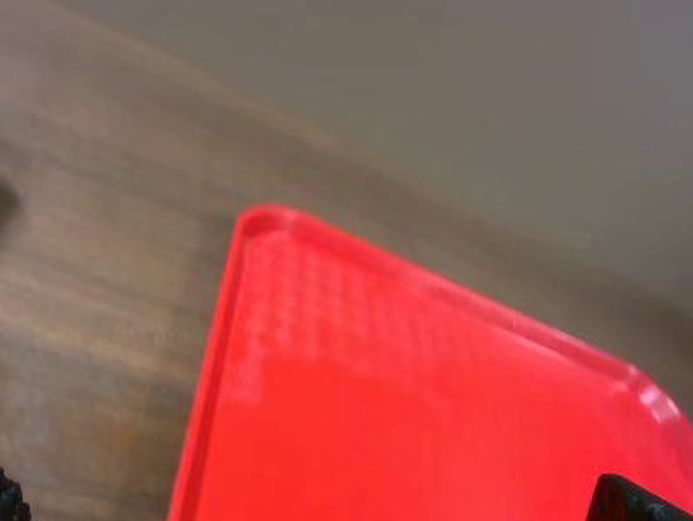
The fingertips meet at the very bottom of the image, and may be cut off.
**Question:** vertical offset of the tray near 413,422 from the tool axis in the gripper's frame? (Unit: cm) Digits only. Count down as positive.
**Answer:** 13.2

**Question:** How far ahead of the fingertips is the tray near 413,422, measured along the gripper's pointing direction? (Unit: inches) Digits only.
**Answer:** 7.7

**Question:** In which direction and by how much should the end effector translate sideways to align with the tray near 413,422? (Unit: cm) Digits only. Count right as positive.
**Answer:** 6.2

